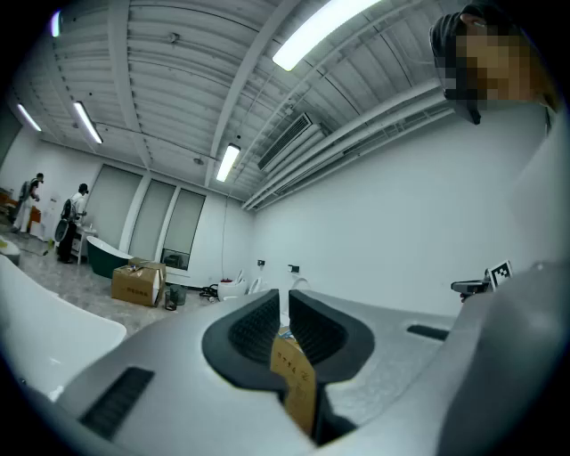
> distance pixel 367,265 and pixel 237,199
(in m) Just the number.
3.93
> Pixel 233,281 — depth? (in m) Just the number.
3.12
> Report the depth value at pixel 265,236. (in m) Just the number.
3.29
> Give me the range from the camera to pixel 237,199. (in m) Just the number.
4.10
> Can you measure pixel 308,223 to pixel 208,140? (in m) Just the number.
2.35
